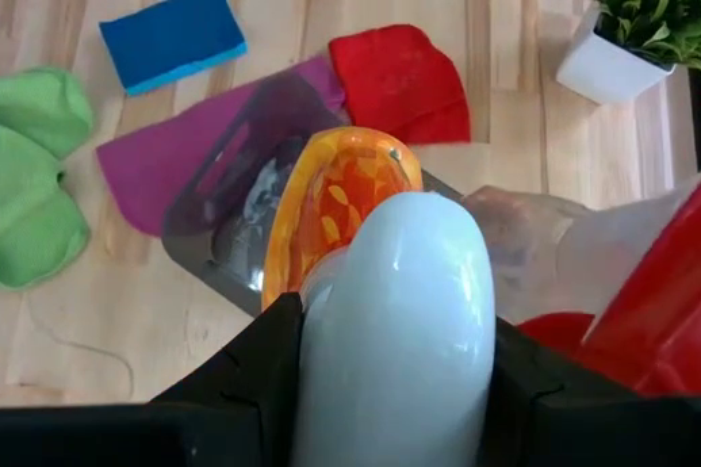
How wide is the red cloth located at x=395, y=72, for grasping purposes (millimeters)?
101 millimetres
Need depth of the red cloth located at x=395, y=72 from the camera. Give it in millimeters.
369 millimetres
